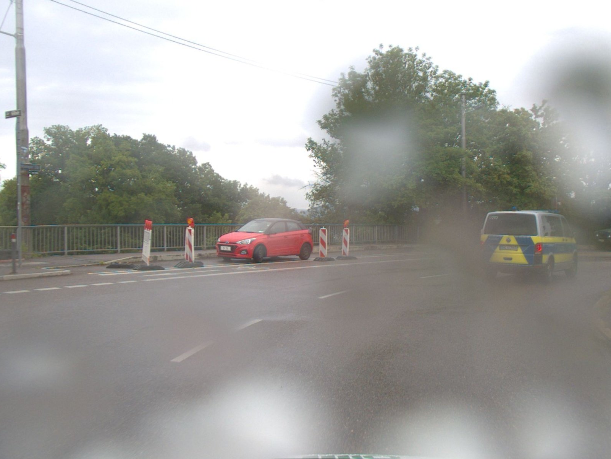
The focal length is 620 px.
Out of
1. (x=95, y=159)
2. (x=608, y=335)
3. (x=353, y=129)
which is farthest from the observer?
(x=95, y=159)

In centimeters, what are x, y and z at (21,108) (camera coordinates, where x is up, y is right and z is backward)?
(386, -954, -2089)

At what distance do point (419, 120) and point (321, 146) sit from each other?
1159cm

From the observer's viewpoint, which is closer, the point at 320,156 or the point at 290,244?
the point at 290,244

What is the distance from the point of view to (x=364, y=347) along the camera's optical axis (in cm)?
773

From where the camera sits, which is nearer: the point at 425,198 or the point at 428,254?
the point at 428,254

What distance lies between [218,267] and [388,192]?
17.7 metres

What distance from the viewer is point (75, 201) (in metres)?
65.2

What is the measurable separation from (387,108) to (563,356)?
126 ft

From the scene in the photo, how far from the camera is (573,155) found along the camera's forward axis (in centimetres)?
4459

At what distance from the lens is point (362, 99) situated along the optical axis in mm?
43717

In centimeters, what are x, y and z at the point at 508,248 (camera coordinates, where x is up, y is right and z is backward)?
(-50, 555, -1677)

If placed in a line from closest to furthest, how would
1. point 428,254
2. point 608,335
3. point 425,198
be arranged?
1. point 608,335
2. point 428,254
3. point 425,198

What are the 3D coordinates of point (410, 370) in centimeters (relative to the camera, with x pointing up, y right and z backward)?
(-148, 116, -677)

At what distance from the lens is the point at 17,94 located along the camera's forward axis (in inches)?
817

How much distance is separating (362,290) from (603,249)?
29587 millimetres

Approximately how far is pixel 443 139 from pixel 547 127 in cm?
819

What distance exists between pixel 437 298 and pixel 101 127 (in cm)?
6800

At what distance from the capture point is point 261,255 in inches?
850

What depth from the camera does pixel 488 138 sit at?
41.4 metres

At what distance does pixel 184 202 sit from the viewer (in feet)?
243

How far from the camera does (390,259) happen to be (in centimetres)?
2436

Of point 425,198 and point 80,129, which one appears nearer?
point 425,198
